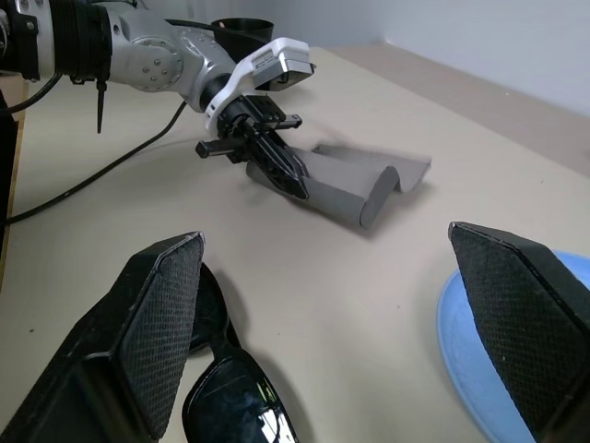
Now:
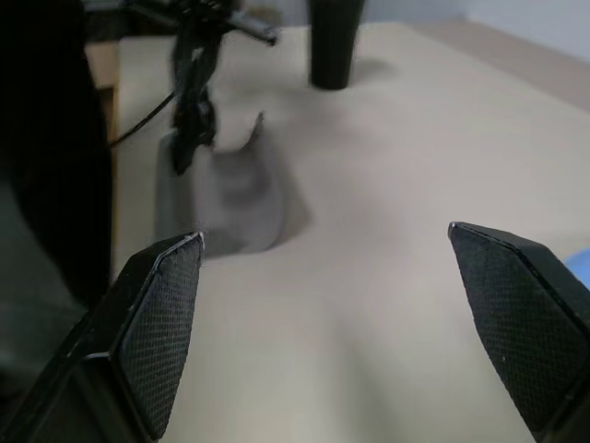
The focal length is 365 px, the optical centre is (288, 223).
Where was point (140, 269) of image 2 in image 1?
on the gripper
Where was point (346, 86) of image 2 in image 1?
hidden
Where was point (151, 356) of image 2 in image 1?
on the gripper
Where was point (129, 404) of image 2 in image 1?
on the gripper
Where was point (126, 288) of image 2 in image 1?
on the gripper
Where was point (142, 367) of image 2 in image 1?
on the gripper
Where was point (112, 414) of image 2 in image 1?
on the gripper
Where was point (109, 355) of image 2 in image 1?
on the gripper
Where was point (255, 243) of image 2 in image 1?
hidden
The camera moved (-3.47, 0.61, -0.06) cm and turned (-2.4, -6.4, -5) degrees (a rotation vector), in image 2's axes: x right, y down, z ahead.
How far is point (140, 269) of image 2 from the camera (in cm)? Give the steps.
Same point in image 1: it moves with the camera, so can't triangulate
Depth ≈ 7.1 cm
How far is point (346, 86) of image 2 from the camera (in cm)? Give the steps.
Same point in image 1: hidden, so can't triangulate
Depth ≈ 54.3 cm
